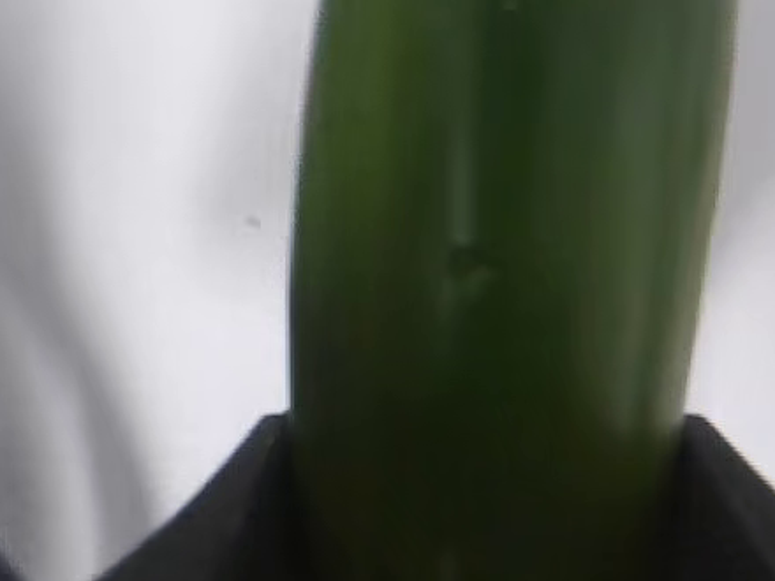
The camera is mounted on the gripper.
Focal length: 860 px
- delta to the green cucumber at x=504, y=250 (gripper frame): 0.2cm right / 4.1cm up / 2.0cm back.
